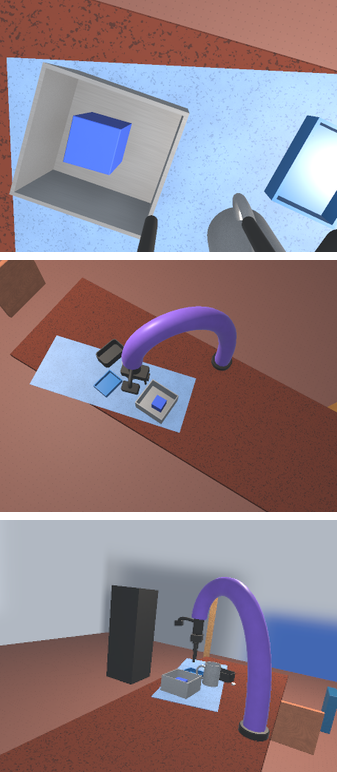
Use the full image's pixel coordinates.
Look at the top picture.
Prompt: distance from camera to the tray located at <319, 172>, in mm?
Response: ~249 millimeters

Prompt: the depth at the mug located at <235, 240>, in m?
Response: ~0.209 meters

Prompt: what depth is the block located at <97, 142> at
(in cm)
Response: ~21.3 centimeters

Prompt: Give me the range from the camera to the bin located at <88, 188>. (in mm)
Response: ~254 millimeters

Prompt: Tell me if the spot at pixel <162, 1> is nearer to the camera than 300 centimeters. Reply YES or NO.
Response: YES

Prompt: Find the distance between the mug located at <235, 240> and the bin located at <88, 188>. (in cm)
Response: ~15.9 centimeters

